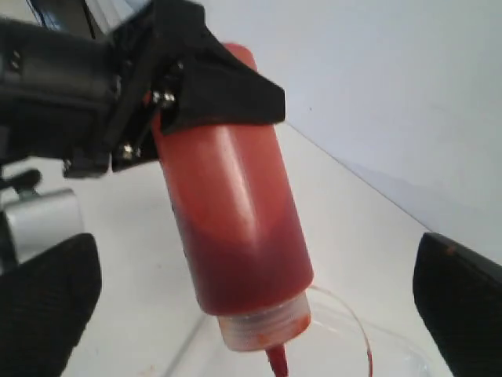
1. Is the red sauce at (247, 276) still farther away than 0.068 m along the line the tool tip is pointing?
no
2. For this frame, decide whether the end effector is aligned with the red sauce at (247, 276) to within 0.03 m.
yes
